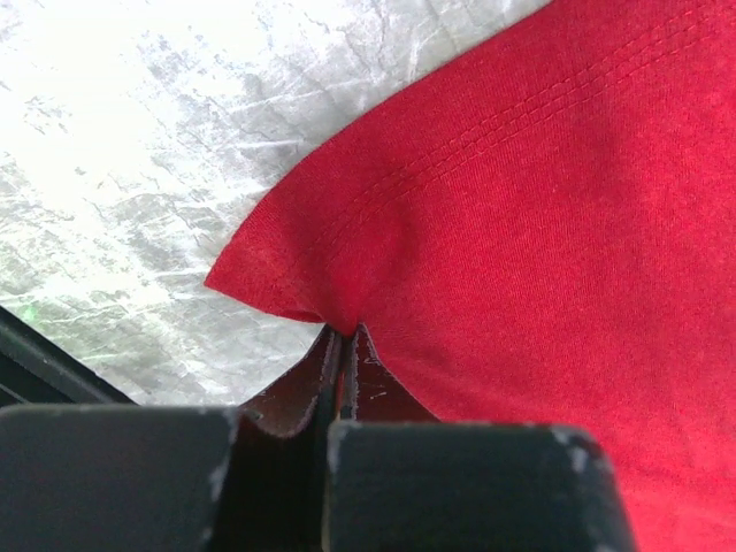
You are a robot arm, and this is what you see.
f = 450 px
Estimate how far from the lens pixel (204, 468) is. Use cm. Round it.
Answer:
About 3 cm
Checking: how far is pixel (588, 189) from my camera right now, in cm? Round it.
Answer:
About 12 cm
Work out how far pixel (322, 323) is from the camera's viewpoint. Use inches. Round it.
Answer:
About 6 in
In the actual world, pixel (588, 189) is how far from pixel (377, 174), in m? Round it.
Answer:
About 0.06 m
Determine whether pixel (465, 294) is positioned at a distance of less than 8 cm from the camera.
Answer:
No
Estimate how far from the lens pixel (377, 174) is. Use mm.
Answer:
About 118 mm
